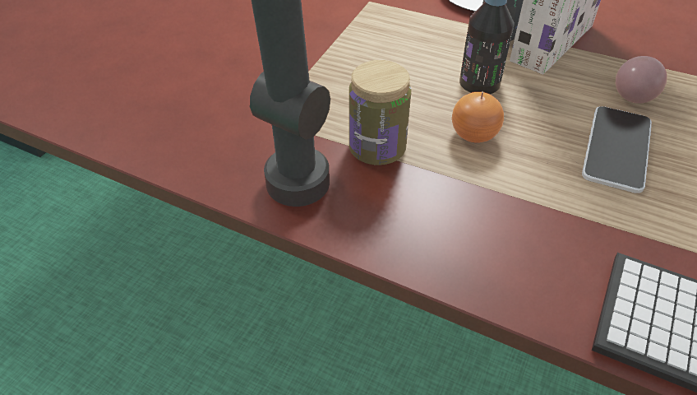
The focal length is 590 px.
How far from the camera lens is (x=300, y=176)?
2.333 ft

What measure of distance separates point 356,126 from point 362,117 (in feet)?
0.075

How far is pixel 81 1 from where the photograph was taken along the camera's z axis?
1.076 meters

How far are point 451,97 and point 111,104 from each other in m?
0.501

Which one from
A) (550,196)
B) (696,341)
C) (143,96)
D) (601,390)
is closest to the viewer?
(696,341)

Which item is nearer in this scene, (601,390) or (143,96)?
(143,96)

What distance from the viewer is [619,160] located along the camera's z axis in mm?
772

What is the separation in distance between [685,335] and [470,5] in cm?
66.6

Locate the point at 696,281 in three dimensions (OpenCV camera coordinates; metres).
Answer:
(0.374, 0.090, 0.635)

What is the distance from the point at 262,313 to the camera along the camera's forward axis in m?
1.470

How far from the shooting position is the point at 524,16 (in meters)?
0.878

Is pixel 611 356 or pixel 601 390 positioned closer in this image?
pixel 611 356

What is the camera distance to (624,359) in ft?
1.897

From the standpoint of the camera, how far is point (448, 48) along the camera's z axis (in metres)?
0.965

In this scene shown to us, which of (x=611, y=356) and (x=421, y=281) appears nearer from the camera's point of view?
(x=611, y=356)

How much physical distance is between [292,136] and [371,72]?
13.5 cm

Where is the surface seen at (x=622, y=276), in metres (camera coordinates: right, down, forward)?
(0.294, 0.085, 0.635)

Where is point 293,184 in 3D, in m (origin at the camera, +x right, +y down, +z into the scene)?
(-0.065, -0.015, 0.706)

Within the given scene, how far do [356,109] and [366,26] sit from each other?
346 mm

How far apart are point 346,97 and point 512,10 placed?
0.301m

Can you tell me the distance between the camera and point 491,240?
2.269 ft

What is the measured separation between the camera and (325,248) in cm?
68.4

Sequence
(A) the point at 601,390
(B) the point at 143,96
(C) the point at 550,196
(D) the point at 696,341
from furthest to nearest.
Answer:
(A) the point at 601,390
(B) the point at 143,96
(C) the point at 550,196
(D) the point at 696,341
